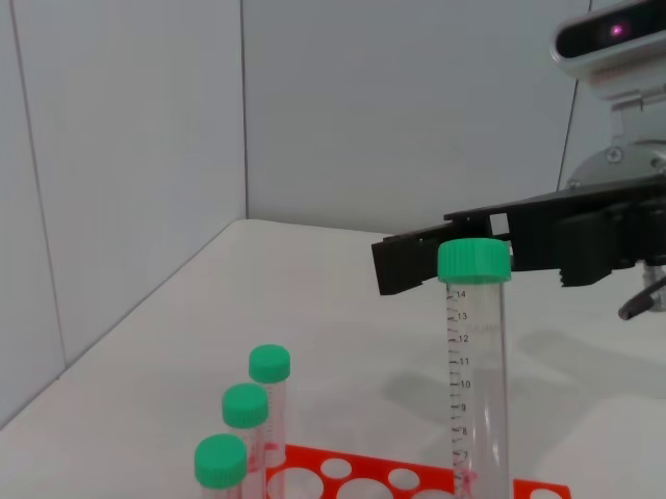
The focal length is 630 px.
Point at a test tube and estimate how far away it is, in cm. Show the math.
Location: (221, 456)
Edge pixels: (195, 466), (246, 466)
Size in pixels = 246 - 195 = 51 px
Actual size ~ 2.0 cm
Depth = focal length * actual size / size in pixels = 630 * 2.0 / 51 = 24.7 cm
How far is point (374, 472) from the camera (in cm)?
34.2
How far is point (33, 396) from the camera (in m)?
0.461
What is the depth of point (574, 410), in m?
0.477
